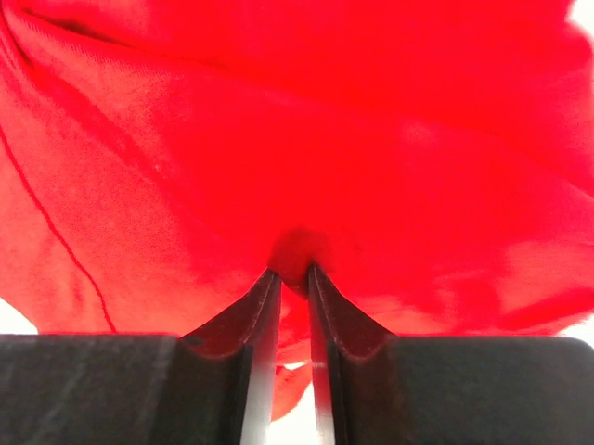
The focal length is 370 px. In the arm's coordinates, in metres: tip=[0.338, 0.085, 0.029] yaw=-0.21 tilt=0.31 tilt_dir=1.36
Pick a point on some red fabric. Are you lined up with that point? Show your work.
Red fabric: at (401, 144)
Spot straight below the gripper: (294, 268)
Offset right in the picture: about 0.038 m
Offset up in the picture: about 0.052 m
Picture right, in the arm's axes = (cos(yaw), sin(yaw)) = (cos(-0.21), sin(-0.21)) = (0.978, -0.208)
Picture up, in the arm's axes = (-sin(yaw), cos(yaw)) = (0.208, 0.978)
Move = offset right * picture right + offset up * picture up = 0.038 * (0.978, -0.208) + 0.052 * (0.208, 0.978) = (0.048, 0.043) m
New position = tip + move = (0.338, 0.085) + (0.048, 0.043) = (0.386, 0.128) m
Distance to move = sqrt(0.048^2 + 0.043^2) = 0.064 m
Lined up (within 0.02 m)? 0.064 >= 0.02, so no
